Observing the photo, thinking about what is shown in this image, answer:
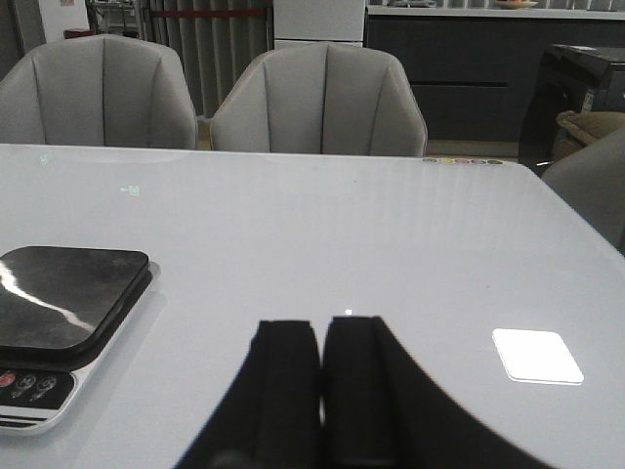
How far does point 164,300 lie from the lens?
45.0 cm

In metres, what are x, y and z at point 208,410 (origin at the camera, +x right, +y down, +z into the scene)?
(-0.070, 0.130, 0.334)

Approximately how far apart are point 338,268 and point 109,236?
27.3 cm

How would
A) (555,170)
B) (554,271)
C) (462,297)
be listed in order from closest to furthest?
(462,297) < (554,271) < (555,170)

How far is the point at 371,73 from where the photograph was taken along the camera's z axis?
109.5cm

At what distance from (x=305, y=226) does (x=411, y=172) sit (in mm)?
269

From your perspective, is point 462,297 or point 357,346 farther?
point 462,297

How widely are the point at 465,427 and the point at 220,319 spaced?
0.371m

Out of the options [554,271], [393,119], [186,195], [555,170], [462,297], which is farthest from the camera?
[393,119]

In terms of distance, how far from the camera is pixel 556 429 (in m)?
0.327

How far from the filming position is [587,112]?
156.7 centimetres

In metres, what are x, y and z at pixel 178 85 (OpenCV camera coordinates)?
(-0.298, -0.312, 1.096)

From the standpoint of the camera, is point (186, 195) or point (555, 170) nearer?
point (186, 195)

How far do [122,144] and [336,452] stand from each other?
1.209 metres

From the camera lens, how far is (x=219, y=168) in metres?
0.794

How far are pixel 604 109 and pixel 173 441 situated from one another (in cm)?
172.2

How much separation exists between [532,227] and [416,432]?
602 millimetres

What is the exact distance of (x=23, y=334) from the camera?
1.141ft

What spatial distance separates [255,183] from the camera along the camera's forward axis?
2.414ft

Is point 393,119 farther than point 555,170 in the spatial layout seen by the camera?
Yes

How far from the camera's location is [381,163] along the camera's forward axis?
0.830 metres

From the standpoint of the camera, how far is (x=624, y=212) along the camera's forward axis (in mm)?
720

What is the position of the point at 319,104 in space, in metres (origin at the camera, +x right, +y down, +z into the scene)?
(0.024, -0.284, 1.149)
